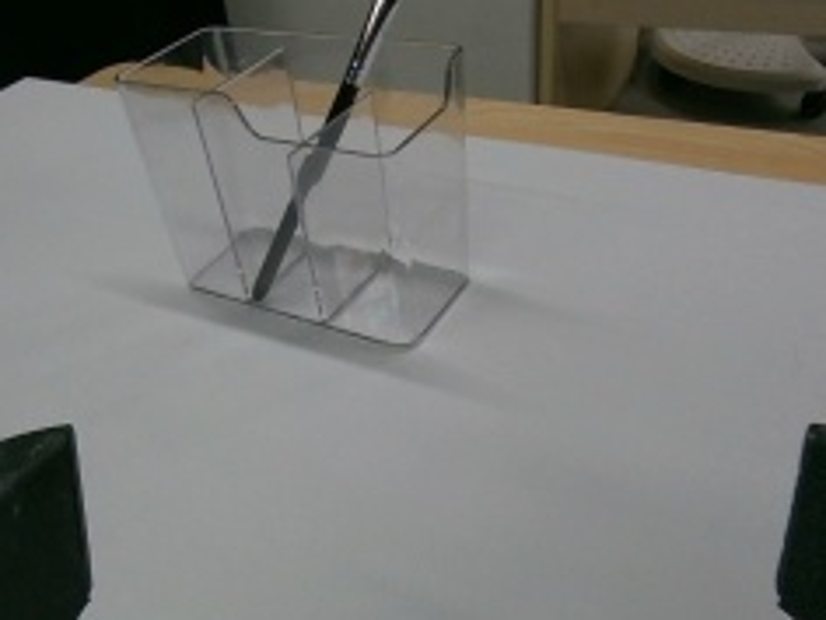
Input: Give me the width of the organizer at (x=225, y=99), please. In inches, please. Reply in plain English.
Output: To fit around the organizer at (x=225, y=99), the fingers should spread 5.2 inches.
